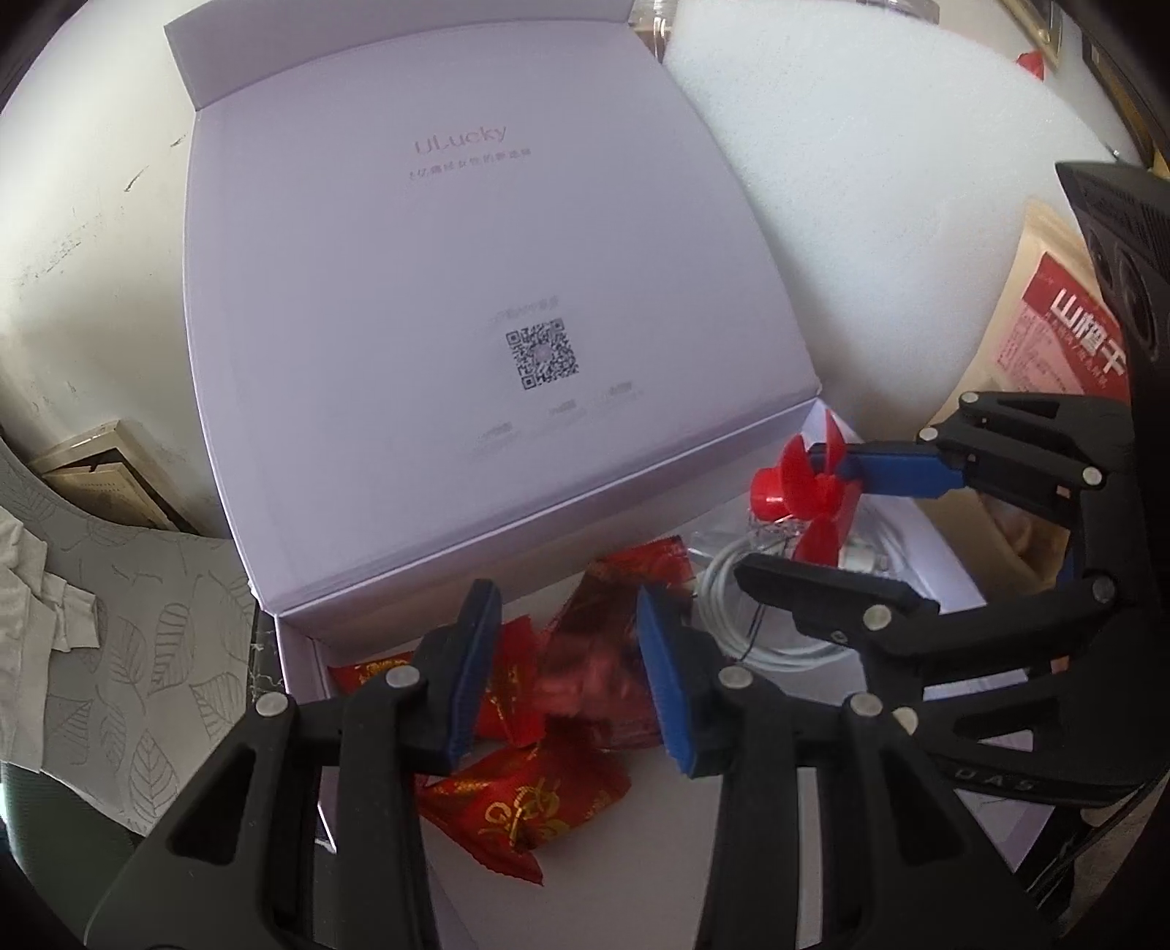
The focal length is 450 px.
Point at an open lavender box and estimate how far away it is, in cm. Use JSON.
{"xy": [665, 840], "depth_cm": 11.6}
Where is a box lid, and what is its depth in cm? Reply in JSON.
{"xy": [469, 293], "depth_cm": 12.8}
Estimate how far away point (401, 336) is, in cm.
12.3
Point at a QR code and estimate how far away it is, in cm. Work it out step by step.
Location: (542, 355)
Edges: (515, 362), (570, 343)
Apparent size = √((570 - 515)² + (362 - 343)²) = 58 px
True size ≈ 1.8 cm
Distance from the camera = focal length × true size / apparent size = 450 × 1.8 / 58 = 14.0 cm
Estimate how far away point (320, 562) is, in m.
0.116
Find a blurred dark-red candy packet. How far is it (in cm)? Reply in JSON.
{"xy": [593, 673], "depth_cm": 12.7}
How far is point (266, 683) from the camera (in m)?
0.149
